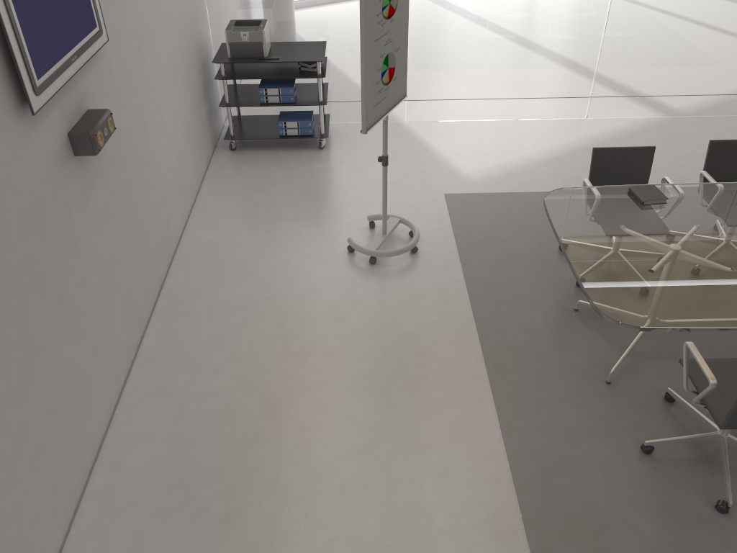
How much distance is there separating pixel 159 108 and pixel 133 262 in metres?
1.23

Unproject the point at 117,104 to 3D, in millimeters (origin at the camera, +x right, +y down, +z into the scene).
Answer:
(-1442, -991, 3670)

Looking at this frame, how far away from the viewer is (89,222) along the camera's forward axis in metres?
3.25

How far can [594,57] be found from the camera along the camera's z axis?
6251 millimetres

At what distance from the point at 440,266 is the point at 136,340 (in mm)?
2098

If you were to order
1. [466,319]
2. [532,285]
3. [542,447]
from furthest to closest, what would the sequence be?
[532,285], [466,319], [542,447]

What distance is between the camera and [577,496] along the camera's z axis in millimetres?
3052

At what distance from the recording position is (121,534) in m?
2.92

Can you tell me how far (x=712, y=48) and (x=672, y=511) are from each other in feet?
16.5

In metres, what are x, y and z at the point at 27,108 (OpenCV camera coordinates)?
(-1.42, -0.70, 2.66)

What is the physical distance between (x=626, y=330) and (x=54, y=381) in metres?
3.23

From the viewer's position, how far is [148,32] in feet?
13.9

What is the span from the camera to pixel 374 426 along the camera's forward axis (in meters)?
3.41

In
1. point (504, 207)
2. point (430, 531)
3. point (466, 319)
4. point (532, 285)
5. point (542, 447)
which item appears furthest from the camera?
point (504, 207)

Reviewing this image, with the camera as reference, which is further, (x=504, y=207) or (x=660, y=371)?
(x=504, y=207)

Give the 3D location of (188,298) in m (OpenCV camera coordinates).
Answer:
(-1.21, 0.15, 4.30)

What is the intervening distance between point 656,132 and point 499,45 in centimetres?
179

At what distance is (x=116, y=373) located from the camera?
11.7ft

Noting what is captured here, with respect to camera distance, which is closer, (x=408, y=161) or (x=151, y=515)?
(x=151, y=515)

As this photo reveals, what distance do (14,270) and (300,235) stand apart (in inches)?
101

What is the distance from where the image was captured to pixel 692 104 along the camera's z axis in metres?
6.57

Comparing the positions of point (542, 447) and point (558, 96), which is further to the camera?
point (558, 96)

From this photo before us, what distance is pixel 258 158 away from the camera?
19.6 ft
